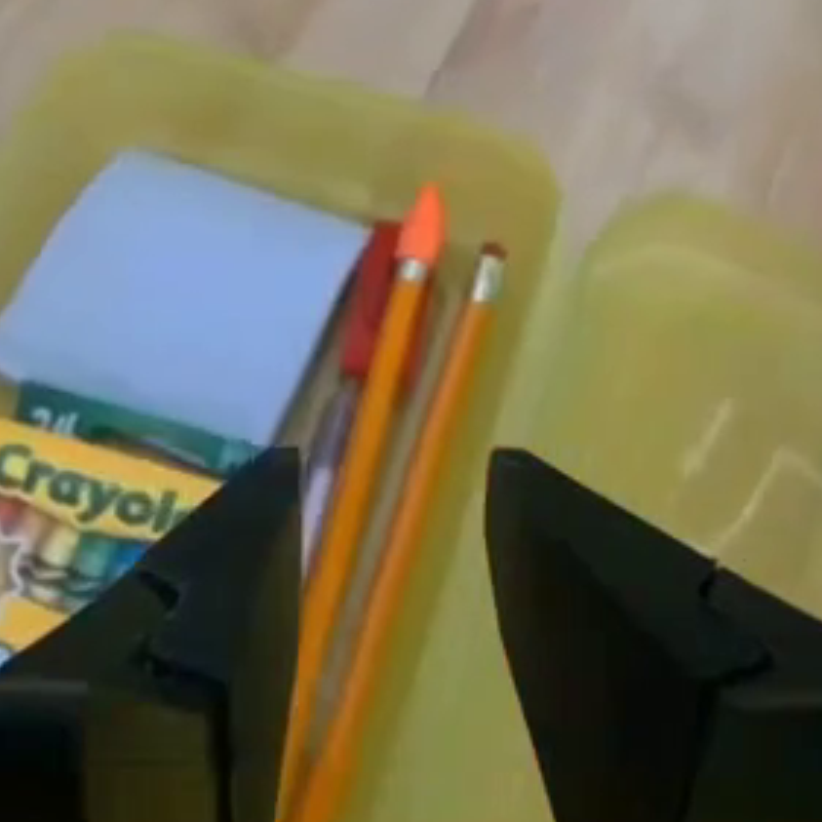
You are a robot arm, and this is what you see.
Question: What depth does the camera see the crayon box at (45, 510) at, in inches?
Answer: The camera is 7.8 in from the crayon box at (45, 510).

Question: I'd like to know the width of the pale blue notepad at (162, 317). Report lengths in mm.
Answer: Probably around 77 mm.

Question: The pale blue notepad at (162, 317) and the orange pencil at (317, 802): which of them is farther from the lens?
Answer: My answer is the pale blue notepad.

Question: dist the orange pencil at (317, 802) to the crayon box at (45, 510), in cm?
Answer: Roughly 8.3 cm in a straight line.

